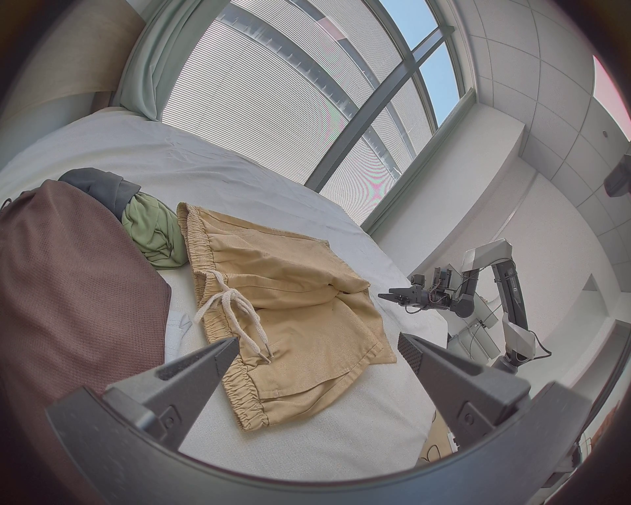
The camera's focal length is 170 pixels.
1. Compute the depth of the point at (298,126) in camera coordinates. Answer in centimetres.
Looks like 110.3 cm.
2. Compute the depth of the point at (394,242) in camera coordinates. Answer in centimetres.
Looks like 201.2 cm.
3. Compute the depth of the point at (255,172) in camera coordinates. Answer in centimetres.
Looks like 82.1 cm.
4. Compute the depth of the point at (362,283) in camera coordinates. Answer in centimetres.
Looks like 45.9 cm.
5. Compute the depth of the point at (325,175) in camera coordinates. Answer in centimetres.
Looks like 142.6 cm.
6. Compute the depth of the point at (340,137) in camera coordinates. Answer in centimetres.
Looks like 132.3 cm.
